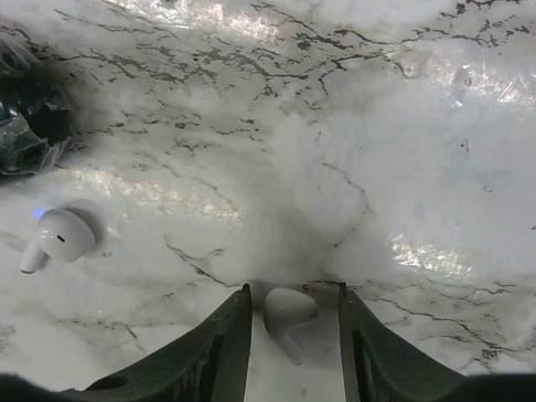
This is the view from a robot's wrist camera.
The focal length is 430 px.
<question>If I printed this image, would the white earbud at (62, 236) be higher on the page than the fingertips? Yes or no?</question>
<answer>Yes.</answer>
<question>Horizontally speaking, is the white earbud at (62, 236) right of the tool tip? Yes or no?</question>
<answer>No</answer>
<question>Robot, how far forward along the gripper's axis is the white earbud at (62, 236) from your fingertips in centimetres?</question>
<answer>0.9 cm along the approach axis.</answer>
